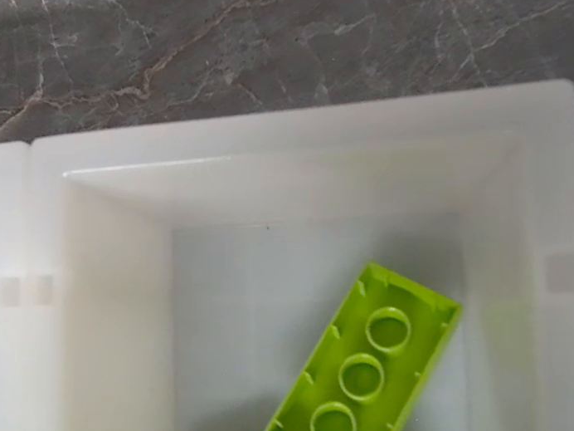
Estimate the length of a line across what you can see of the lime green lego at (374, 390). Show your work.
Actual span ≈ 3.2 cm
Opposite edges: (310, 358), (411, 409)
Apparent span = √((411 - 310)² + (409 - 358)²) = 113 px
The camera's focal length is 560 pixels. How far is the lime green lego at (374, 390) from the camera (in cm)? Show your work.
Distance from the camera = focal length · actual span / apparent span = 560 · 3.2 / 113 = 15.9 cm
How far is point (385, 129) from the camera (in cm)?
11.5
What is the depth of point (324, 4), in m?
0.202
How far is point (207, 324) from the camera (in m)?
0.198
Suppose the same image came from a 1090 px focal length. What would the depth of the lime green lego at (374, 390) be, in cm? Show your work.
Distance from the camera = focal length · actual span / apparent span = 1090 · 3.2 / 113 = 30.9 cm
